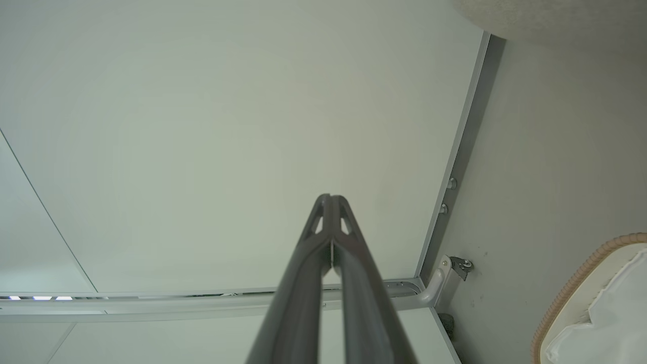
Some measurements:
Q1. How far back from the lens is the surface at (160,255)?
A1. 31.1 inches

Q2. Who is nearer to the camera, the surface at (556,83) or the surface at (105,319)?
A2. the surface at (556,83)

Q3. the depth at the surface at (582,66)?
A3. 16.7 inches

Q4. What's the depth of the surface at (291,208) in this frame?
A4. 29.9 inches

